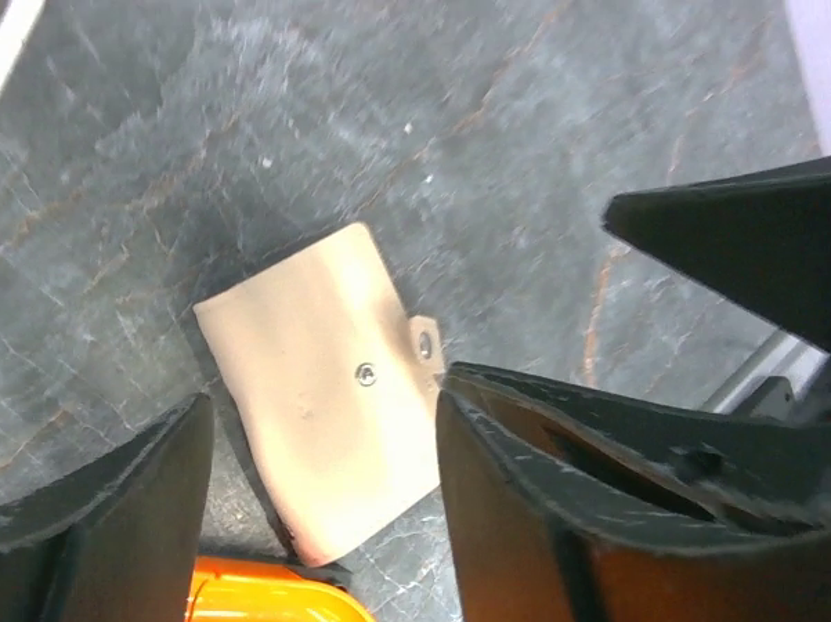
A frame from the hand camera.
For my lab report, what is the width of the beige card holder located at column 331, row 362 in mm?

79 mm.

